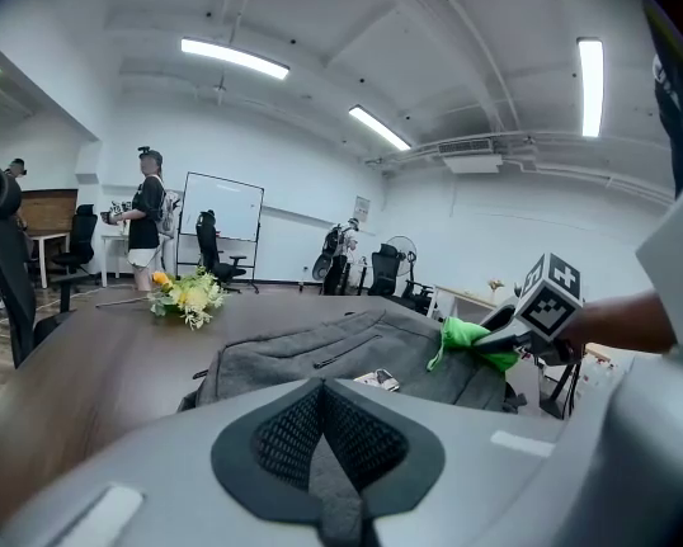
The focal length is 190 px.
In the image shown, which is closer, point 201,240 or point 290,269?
point 201,240

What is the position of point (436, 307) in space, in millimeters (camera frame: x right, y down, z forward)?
(1689, 589, 3233)

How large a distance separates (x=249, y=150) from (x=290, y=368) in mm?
3602

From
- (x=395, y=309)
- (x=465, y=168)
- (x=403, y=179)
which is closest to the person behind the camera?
(x=395, y=309)

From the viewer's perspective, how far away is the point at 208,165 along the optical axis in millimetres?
2384

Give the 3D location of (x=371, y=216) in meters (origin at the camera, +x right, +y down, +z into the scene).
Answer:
(0.742, -1.406, 4.649)

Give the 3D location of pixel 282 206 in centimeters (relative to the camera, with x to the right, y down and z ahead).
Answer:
(-105.2, -124.1, 329.4)

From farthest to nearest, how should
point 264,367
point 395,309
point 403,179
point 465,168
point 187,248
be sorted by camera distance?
point 403,179 > point 465,168 > point 187,248 > point 395,309 > point 264,367

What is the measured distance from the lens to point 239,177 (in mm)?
2720

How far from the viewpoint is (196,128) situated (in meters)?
2.08

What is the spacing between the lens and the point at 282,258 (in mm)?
3571

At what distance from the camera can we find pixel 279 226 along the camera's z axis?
338.9 cm

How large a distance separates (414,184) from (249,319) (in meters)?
4.68

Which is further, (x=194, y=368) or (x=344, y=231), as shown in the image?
(x=344, y=231)

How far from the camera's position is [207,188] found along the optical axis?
2267mm

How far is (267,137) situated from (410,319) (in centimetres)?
370.8

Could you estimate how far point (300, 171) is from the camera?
3.33 meters

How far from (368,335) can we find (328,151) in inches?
162.16

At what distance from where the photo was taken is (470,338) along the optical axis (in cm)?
29.6

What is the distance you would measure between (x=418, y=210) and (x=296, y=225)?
263.6cm

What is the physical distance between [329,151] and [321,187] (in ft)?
2.53

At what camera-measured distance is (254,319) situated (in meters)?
0.45

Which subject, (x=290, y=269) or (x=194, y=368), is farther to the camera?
(x=290, y=269)
